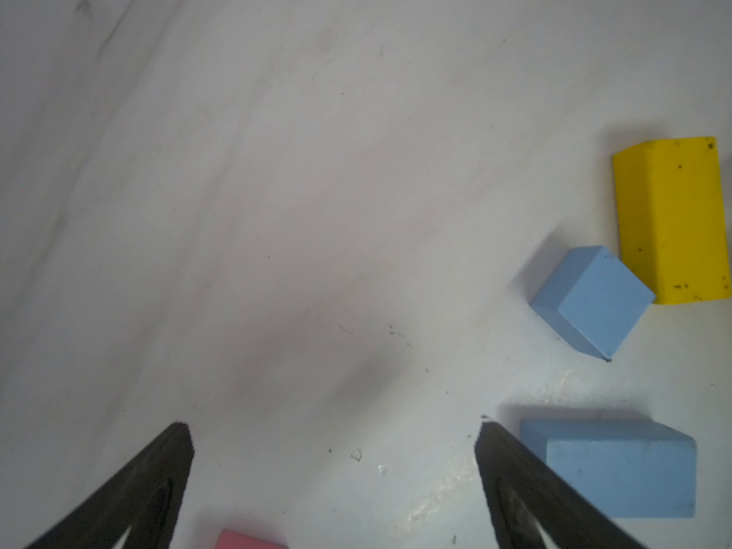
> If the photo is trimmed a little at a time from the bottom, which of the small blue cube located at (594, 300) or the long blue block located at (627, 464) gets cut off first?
The long blue block
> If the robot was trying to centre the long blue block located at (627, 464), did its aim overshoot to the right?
No
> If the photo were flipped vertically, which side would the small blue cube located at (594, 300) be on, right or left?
Right
